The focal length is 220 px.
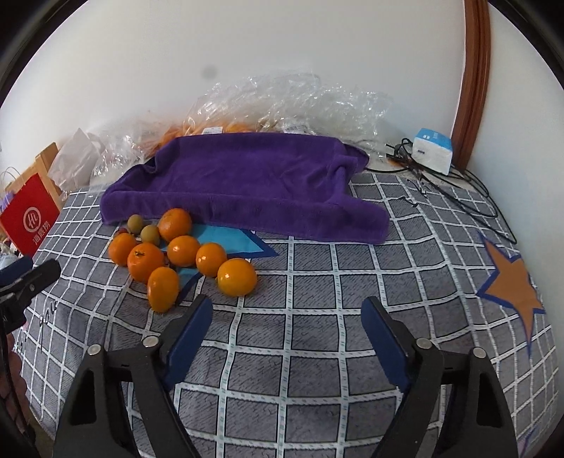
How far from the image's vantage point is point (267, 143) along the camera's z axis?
0.363 metres

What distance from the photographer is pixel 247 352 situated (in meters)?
0.146

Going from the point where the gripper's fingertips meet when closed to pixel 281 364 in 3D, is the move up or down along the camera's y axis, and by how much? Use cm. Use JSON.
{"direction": "down", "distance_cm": 5.5}

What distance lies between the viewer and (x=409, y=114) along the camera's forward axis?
1.395ft

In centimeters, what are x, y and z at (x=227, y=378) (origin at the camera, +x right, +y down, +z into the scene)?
(-4.3, 10.1, 12.9)

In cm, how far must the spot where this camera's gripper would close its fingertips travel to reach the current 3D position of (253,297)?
6.2

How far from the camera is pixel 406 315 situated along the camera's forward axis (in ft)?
0.527

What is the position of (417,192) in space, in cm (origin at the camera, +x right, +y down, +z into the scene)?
(20.7, -7.5, 29.2)

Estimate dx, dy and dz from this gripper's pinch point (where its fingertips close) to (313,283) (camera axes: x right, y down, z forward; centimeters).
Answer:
(2.3, 0.3, 6.1)

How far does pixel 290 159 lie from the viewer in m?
0.345

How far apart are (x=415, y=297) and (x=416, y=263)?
0.041 m

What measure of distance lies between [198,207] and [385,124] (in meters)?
0.489

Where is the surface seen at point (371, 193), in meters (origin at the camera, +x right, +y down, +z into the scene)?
(0.121, -0.065, 0.285)

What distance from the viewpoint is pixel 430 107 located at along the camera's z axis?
39.7 cm

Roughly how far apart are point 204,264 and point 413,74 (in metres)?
0.599

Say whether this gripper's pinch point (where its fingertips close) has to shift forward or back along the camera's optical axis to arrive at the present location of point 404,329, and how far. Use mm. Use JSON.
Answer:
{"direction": "back", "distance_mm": 54}

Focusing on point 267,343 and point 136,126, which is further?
point 136,126

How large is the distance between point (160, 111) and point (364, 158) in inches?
21.38

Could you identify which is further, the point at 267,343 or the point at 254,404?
the point at 267,343

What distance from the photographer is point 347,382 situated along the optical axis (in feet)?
0.417

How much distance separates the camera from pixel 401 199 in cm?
26.9

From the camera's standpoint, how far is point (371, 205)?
21.4cm

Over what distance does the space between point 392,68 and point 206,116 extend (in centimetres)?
45.8

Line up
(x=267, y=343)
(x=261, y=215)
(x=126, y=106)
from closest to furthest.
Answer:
(x=267, y=343)
(x=261, y=215)
(x=126, y=106)

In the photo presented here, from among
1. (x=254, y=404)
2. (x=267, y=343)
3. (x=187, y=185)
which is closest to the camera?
(x=254, y=404)

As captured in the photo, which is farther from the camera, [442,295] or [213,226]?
[213,226]

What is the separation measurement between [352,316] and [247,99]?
0.469 meters
